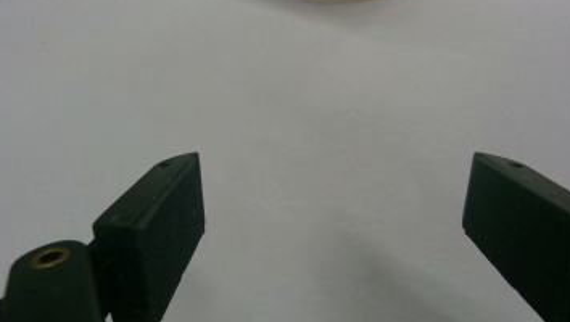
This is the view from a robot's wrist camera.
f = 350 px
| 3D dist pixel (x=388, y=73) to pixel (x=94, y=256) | 17 centimeters |
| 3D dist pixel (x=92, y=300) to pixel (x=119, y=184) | 12 centimeters |
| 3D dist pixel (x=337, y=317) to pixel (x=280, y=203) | 5 centimeters |
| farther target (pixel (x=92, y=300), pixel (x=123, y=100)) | Pixel (x=123, y=100) |
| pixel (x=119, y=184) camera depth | 17 centimeters |
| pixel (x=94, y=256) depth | 7 centimeters |
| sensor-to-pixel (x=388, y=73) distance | 19 centimeters |
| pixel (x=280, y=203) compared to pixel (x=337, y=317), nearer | Pixel (x=337, y=317) |
